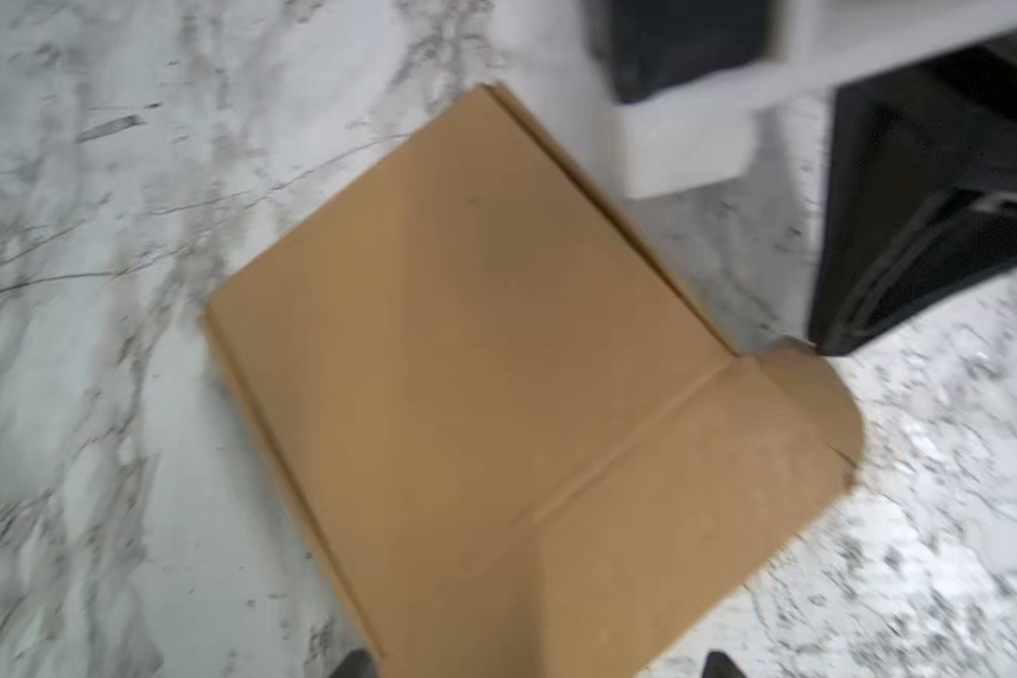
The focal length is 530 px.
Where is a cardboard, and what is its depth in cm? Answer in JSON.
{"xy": [543, 468], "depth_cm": 16.6}
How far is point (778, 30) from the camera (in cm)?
8.4
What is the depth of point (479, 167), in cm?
20.2
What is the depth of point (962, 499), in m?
0.192
